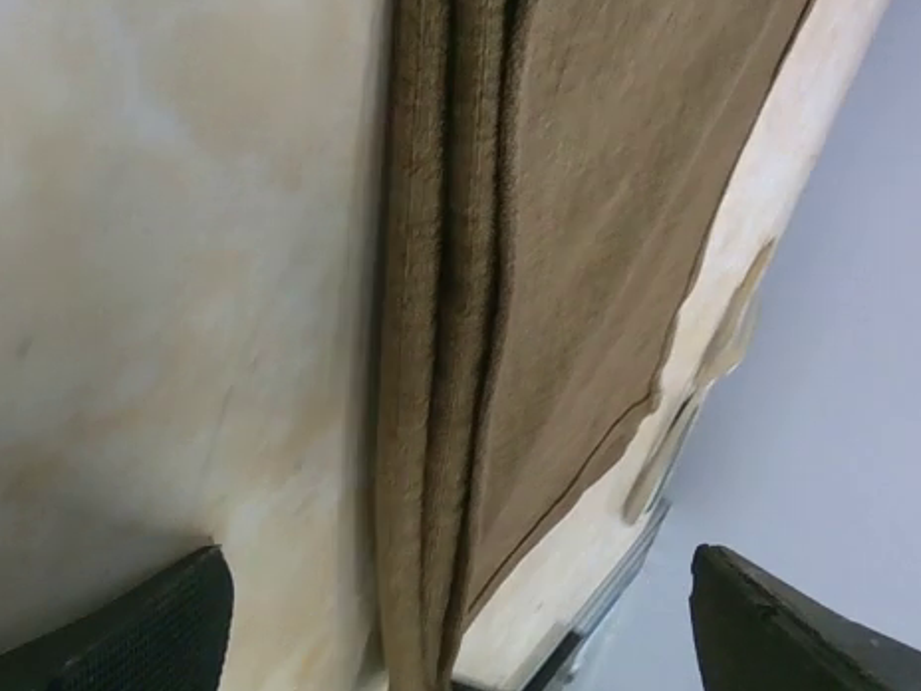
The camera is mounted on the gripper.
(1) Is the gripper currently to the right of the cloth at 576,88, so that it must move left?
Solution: Nope.
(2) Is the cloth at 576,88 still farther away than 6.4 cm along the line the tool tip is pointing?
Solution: Yep.
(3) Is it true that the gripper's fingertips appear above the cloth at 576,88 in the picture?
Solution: Nope.
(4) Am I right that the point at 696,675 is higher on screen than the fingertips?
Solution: Nope.
